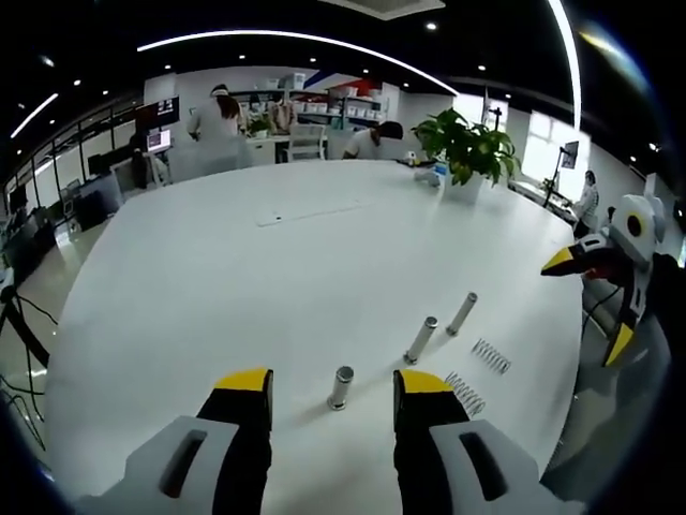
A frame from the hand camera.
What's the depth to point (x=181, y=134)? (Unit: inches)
Approx. 127.5in.
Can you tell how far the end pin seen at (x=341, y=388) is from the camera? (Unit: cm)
Approx. 14.0cm.
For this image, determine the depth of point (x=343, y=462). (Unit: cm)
Approx. 12.4cm.
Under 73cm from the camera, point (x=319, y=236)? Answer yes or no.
Yes.
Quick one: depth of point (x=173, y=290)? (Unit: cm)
Approx. 25.4cm.
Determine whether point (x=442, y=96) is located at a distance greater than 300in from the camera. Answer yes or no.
No.
